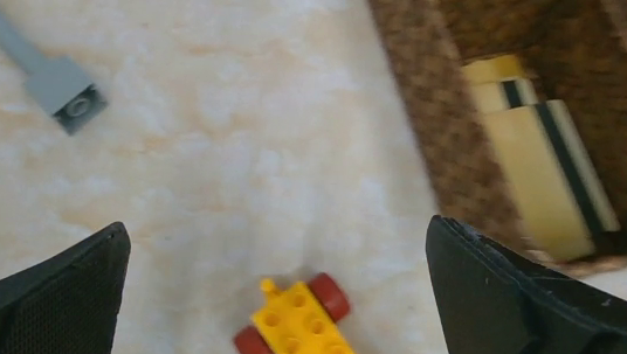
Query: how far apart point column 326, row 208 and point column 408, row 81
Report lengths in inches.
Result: 3.6 in
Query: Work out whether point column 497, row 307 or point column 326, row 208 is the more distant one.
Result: point column 326, row 208
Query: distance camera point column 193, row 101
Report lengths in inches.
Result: 12.6 in
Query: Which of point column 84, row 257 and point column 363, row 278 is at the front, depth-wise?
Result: point column 84, row 257
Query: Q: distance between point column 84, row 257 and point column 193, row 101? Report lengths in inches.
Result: 8.9 in
